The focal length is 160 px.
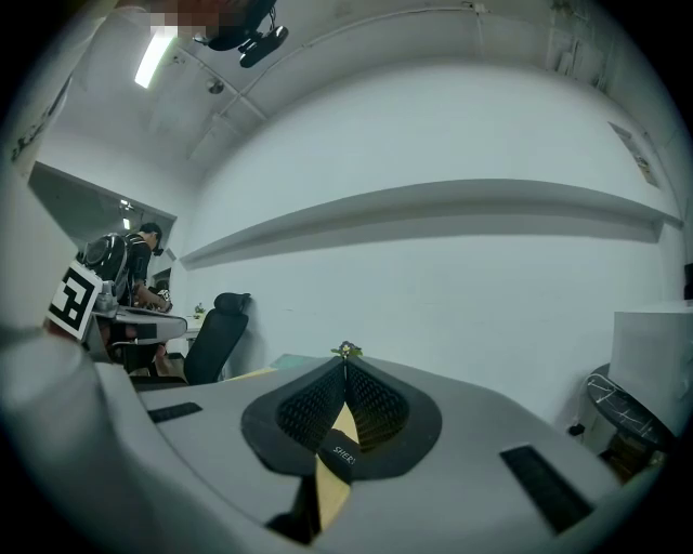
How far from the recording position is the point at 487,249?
0.538 m

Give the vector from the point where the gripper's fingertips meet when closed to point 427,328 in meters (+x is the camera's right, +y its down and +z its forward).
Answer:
(0.334, 0.159, 0.491)

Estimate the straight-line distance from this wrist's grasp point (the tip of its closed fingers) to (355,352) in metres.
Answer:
0.525

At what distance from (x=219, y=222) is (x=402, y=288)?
5.226 feet

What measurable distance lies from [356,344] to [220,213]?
1.623 meters

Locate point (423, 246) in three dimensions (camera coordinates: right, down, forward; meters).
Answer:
(0.335, -0.126, 0.654)

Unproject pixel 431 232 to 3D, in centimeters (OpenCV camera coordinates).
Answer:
(37.2, -18.8, 64.7)

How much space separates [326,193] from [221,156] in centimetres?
270.4

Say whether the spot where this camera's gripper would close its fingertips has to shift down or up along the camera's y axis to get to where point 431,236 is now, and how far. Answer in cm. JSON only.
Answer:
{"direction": "up", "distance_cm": 22.2}

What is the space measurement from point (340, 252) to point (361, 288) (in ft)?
0.703

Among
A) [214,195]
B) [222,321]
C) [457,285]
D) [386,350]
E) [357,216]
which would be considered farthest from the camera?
[214,195]

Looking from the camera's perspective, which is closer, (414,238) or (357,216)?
(414,238)

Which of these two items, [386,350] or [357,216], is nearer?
[386,350]

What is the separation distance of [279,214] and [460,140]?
3.134 feet

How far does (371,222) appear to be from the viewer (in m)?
0.773

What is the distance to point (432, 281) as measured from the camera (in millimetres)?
618

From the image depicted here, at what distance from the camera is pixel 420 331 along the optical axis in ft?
1.988

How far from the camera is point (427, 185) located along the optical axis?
1.778ft

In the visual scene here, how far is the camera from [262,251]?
109.4cm

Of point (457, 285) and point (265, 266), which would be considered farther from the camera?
point (265, 266)

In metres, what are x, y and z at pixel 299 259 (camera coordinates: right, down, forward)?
(-0.269, -0.096, 0.929)

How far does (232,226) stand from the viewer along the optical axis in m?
1.082

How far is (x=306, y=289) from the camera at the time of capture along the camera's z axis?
870 millimetres

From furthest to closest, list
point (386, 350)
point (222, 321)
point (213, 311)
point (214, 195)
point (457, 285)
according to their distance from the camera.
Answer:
point (214, 195) → point (213, 311) → point (222, 321) → point (386, 350) → point (457, 285)

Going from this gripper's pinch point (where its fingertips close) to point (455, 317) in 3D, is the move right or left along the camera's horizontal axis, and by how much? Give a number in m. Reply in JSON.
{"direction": "right", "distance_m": 0.436}

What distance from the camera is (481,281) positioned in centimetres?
53.5

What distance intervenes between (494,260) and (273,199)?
1175mm
